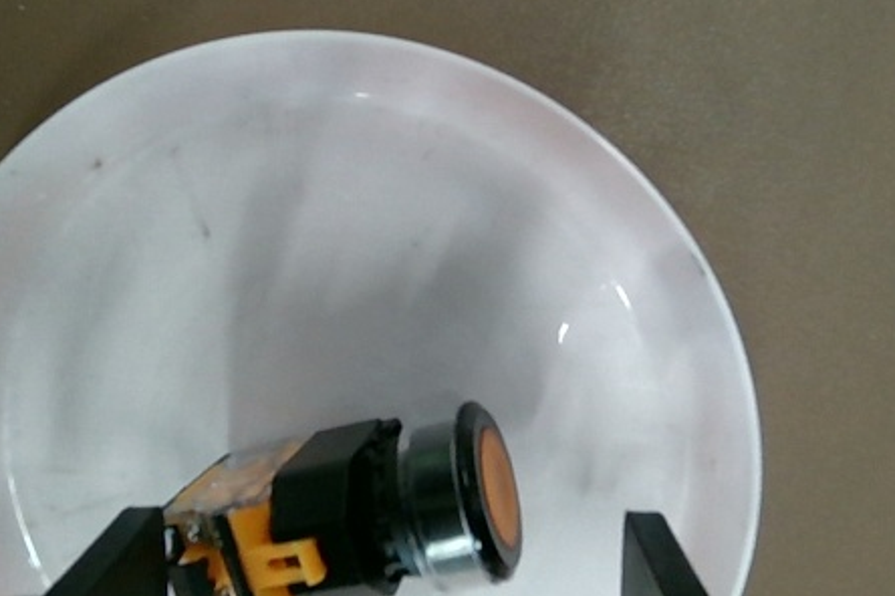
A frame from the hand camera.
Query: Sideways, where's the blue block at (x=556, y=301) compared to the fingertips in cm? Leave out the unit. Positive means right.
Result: no blue block in view
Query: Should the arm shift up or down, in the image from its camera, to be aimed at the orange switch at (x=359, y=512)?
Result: up
